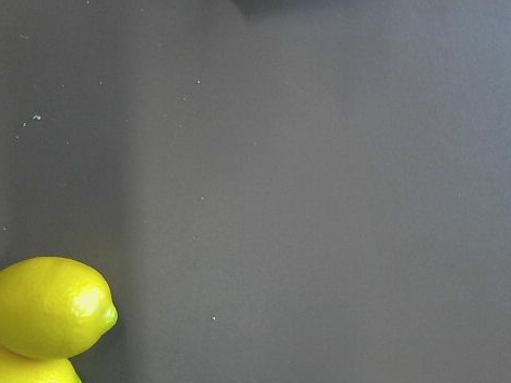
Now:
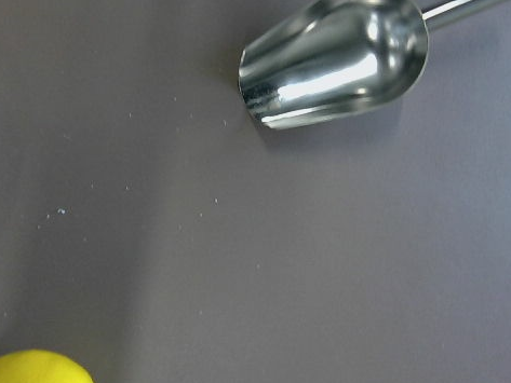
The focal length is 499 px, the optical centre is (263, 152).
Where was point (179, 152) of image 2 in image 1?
[149, 34]
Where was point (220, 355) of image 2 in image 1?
[229, 238]
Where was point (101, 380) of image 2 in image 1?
[114, 277]
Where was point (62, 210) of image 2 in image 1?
[37, 116]
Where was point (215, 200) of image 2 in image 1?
[197, 81]
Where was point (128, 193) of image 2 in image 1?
[102, 87]
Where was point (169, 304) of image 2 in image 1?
[168, 196]
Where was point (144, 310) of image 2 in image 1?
[143, 204]
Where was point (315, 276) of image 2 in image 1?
[316, 146]
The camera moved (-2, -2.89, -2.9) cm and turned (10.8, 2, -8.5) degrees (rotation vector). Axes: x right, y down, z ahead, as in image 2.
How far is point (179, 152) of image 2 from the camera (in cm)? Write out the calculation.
In image 1: (149, 34)
Lens distortion: small
With the camera's turn undone = (149, 34) rotated by (-10.8, -2, 8.5) degrees = (146, 113)
Parallax in y = 113 - 152 = -39 px
Pixels from centre = 113 - 152 = -39 px
Depth = (focal length * move down - pixels from centre * move ahead) / parallax = (499 * (-2.89) - (-39) * (-2.9)) / (-39) = (-1442.11 - 113.1) / (-39) = -1555.21 / (-39) = 39.9 cm
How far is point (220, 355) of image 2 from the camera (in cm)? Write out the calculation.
In image 1: (229, 238)
Lens distortion: small
With the camera's turn undone = (229, 238) rotated by (-10.8, -2, 8.5) degrees = (189, 332)
Parallax in x = 189 - 220 = -31 px
Pixels from centre = 189 - 263 = -74 px
Depth = (focal length * move right - pixels from centre * move ahead) / parallax = (499 * (-2) - (-74) * (-2.9)) / (-31) = (-998 - 214.6) / (-31) = -1212.6 / (-31) = 39.1 cm
